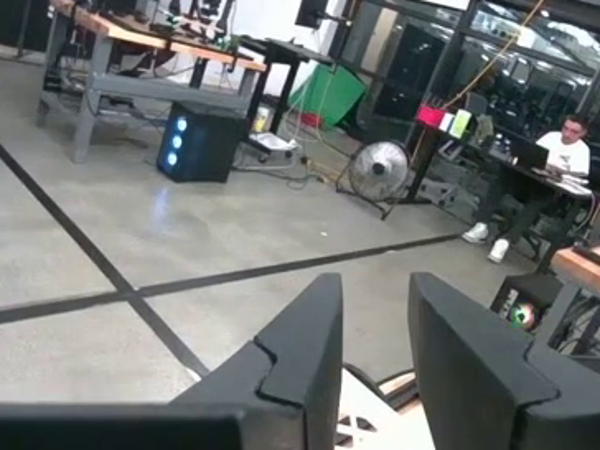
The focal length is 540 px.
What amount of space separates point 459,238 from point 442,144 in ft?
2.673

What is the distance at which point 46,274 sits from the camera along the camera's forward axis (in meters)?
2.146

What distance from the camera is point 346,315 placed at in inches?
103.12

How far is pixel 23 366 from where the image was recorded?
1698mm

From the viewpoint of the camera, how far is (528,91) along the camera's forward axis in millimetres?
4281

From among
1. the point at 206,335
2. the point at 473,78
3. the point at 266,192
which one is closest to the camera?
the point at 206,335

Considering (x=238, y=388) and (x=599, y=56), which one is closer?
(x=238, y=388)

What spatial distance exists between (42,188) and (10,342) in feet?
3.914

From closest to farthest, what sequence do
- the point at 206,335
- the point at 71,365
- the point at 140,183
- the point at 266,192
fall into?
the point at 71,365 < the point at 206,335 < the point at 140,183 < the point at 266,192

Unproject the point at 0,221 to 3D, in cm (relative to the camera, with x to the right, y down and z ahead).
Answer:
(-129.5, -1.6, 238.0)

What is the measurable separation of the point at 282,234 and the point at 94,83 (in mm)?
1382

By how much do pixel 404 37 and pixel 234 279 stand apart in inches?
129.90

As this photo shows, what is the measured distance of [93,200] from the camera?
2.826m

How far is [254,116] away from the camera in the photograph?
4.005 m

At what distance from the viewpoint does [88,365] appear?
178.4 cm

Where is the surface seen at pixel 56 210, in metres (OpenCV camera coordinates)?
(-1.163, -0.073, 2.622)

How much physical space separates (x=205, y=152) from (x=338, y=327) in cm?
344.5

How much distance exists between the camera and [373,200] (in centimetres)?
417.1

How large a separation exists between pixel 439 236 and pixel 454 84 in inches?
58.10

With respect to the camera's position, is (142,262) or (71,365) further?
(142,262)

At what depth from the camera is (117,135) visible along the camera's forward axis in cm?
380.1

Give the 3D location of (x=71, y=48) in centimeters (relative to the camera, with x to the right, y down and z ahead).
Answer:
(-143.3, -111.3, 339.8)

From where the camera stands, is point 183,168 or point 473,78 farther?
point 473,78
